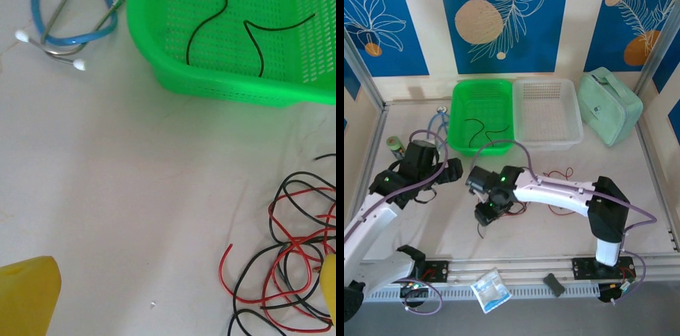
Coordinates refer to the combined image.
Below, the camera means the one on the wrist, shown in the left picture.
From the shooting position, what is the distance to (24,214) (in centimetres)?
28.1

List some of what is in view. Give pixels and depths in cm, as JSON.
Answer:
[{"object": "table", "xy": [136, 176], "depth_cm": 30.9}, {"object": "green basket", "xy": [241, 87], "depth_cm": 25.0}, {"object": "stethoscope", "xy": [66, 39], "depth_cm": 30.6}]

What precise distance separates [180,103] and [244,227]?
0.549 ft

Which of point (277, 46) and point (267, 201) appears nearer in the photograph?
point (267, 201)

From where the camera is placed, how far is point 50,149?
299 millimetres

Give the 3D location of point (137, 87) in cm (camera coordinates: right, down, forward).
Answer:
(-3.6, -9.7, 33.2)

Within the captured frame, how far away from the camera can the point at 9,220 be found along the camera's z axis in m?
0.278

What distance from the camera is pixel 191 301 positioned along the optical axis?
0.947 ft

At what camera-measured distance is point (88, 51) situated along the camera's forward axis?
332mm

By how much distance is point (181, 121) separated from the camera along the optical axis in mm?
333

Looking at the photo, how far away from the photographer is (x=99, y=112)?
0.318m

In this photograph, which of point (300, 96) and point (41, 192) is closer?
point (300, 96)

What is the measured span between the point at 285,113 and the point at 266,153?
2.66 inches

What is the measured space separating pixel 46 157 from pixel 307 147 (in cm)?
31.9

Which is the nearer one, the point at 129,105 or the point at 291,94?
the point at 291,94

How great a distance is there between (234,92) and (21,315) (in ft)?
0.913

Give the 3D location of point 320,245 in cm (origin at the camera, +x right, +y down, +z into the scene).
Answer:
(18.9, 9.6, 32.8)

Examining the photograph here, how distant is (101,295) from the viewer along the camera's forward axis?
27.6 cm
